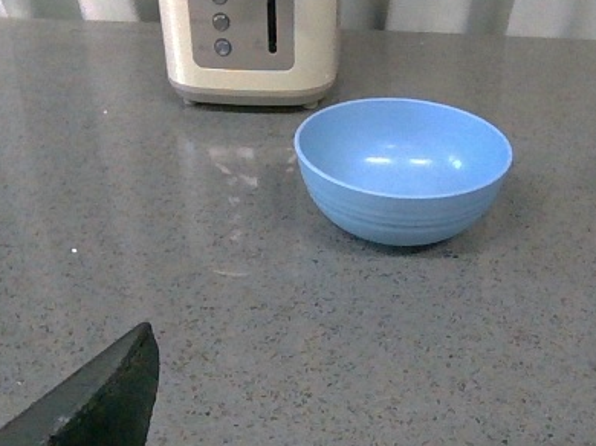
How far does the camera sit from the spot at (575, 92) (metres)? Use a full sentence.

The z-distance from the camera to the spot at (575, 92) is 0.602 metres.

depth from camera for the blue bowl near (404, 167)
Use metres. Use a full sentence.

The depth of the blue bowl near (404, 167) is 0.437 metres.

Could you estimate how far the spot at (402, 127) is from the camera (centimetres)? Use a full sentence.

The z-distance from the camera to the spot at (402, 127) is 43.6 centimetres.

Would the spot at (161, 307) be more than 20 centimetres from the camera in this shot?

yes

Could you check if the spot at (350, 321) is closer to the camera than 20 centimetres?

no

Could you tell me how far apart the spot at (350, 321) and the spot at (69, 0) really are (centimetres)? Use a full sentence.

The spot at (350, 321) and the spot at (69, 0) are 67.0 centimetres apart.

